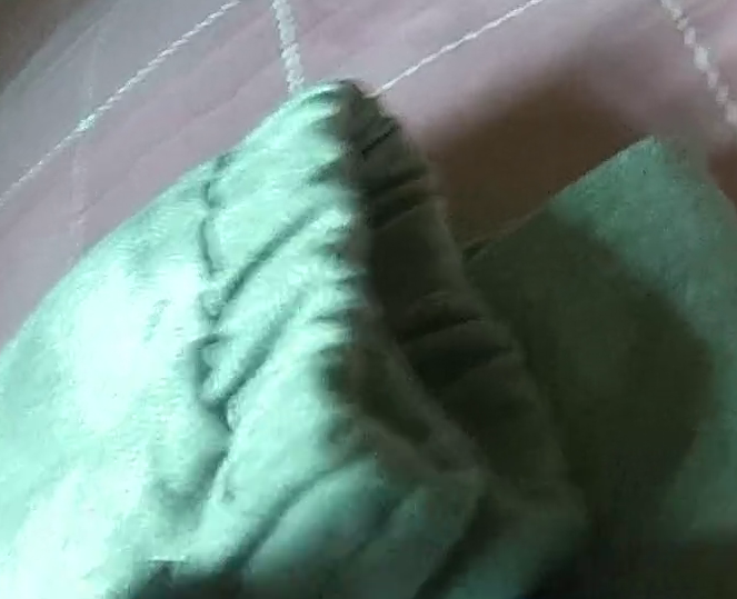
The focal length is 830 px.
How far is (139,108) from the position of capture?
450mm

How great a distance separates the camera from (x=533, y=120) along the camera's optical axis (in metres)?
0.247

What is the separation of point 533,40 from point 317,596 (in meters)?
0.211

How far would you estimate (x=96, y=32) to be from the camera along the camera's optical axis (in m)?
0.600

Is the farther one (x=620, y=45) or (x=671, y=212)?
(x=620, y=45)

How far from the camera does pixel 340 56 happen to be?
0.340m

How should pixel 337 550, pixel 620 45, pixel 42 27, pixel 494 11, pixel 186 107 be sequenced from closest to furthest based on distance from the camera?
pixel 337 550, pixel 620 45, pixel 494 11, pixel 186 107, pixel 42 27

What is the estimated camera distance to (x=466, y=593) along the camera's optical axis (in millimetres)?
119

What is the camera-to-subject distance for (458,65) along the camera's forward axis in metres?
0.286

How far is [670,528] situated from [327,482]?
0.058m

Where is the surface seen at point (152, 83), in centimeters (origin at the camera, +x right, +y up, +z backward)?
(-12.2, 12.6, -45.6)

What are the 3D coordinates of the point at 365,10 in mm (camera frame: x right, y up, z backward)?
(-1, 127, -349)

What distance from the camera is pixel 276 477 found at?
0.118m

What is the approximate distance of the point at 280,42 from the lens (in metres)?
0.381

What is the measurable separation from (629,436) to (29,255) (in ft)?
1.298

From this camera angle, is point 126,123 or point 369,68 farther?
point 126,123

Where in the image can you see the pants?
[196, 409]

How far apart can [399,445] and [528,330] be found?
2.05 inches
